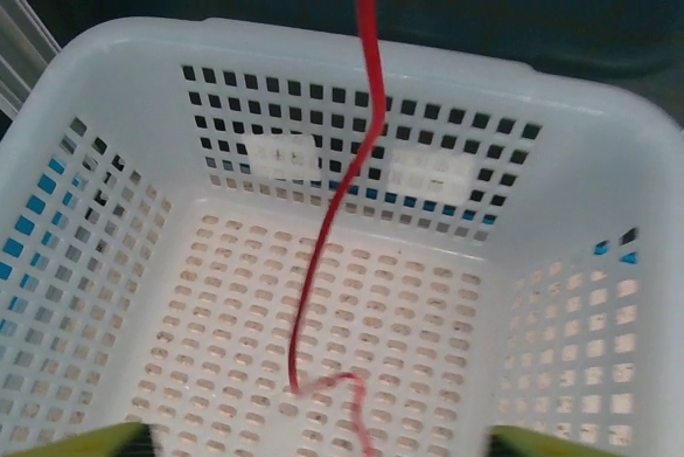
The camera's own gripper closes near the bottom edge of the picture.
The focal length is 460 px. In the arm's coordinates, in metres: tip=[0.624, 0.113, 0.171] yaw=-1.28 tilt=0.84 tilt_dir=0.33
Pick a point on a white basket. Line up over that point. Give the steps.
White basket: pixel (121, 268)
Where the gripper would land: (332, 452)
Offset right in the image: about -0.114 m
Offset up in the image: about 0.094 m
Image right, in the arm's axes = (cos(yaw), sin(yaw)) = (cos(-1.28), sin(-1.28)) = (0.287, -0.958)
Image up, in the arm's axes = (-sin(yaw), cos(yaw)) = (0.958, 0.287)
Move = offset right * image right + offset up * image up = -0.114 * (0.287, -0.958) + 0.094 * (0.958, 0.287) = (0.057, 0.136) m
New position = tip + move = (0.624, 0.113) + (0.057, 0.136) = (0.681, 0.249) m
Distance to move = sqrt(0.057^2 + 0.136^2) = 0.147 m
Lined up before moving (within 0.02 m)? 0.147 >= 0.02, so no
